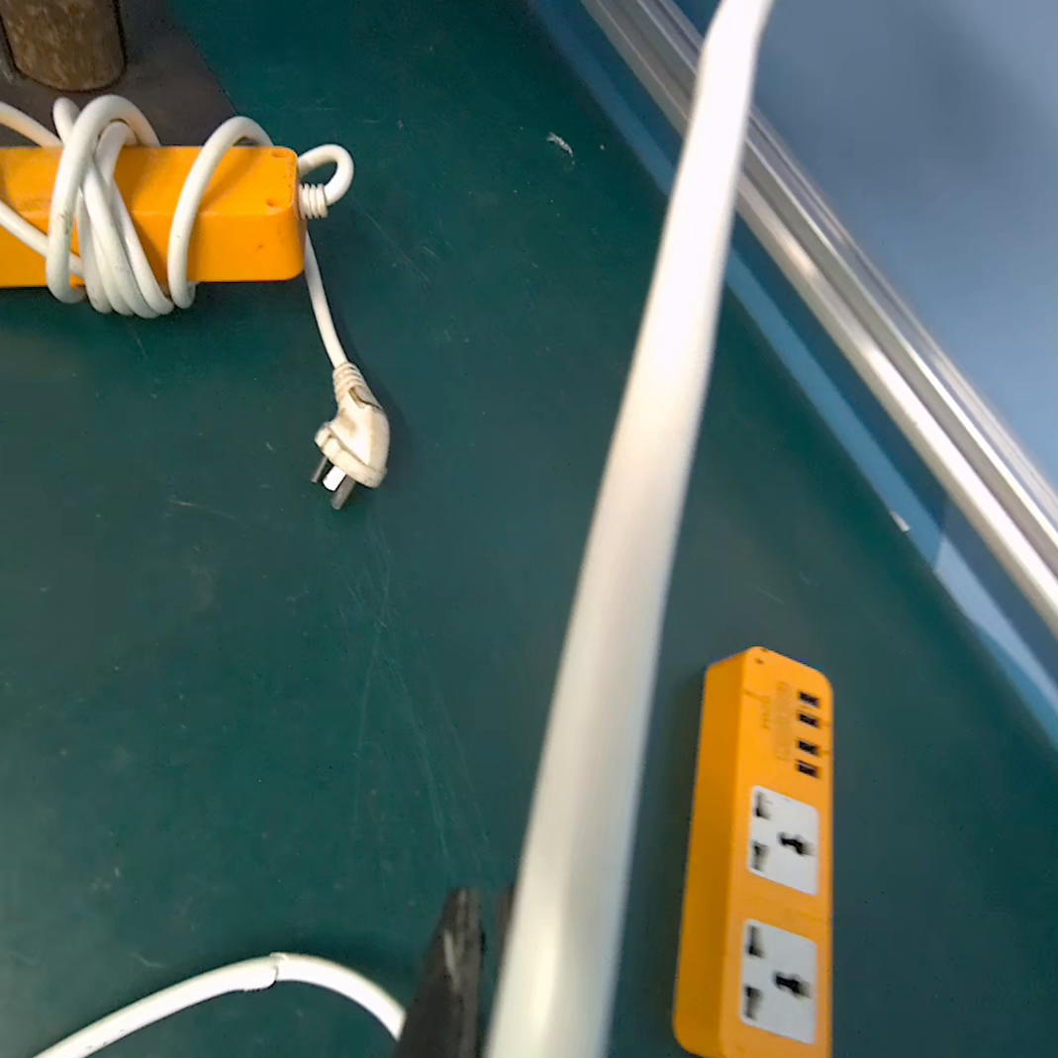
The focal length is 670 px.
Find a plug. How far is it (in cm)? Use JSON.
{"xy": [352, 438], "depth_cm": 30.3}
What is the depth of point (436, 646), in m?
0.309
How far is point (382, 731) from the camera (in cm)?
28.6
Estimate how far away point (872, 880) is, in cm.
33.2
